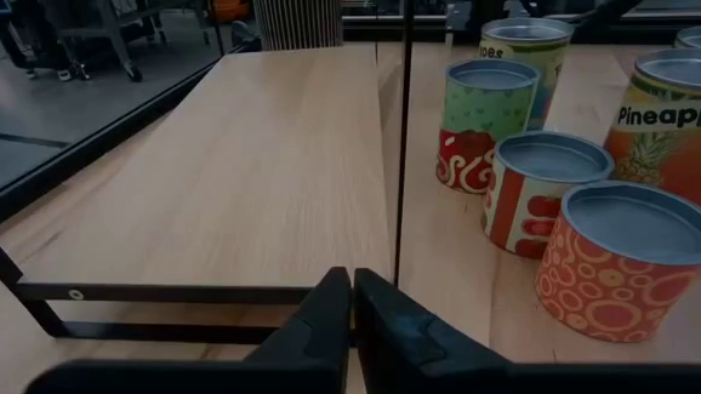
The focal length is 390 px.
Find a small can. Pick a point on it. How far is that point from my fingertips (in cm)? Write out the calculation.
Where the fingertips would meet: at (357, 290), depth ≈ 11.0 cm
Small can: at (482, 120), depth ≈ 26.5 cm
Forward = object depth − fingertip depth = 26.5 − 11.0 = 15.5 cm
Right of the fingertips ≈ 9.9 cm
Down from the fingertips ≈ -8.8 cm
Total distance = √(forward² + right² + down²) = √(15.5² + 9.9² + (-8.8)²) = 20.4 cm
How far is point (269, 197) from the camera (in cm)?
24.8
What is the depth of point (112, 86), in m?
3.24
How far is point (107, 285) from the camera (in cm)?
20.1
